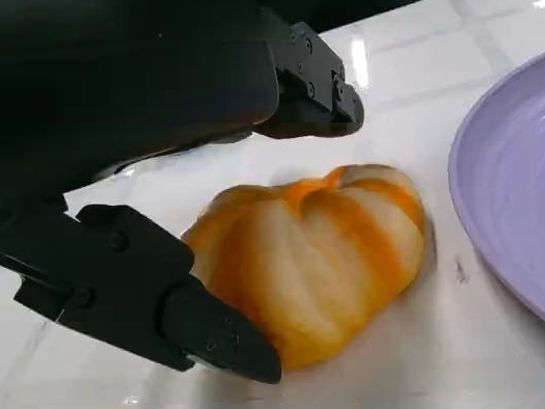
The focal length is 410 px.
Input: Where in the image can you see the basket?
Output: I don't see any basket in this image.
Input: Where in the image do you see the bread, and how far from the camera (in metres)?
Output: (x=312, y=258), 0.13 m
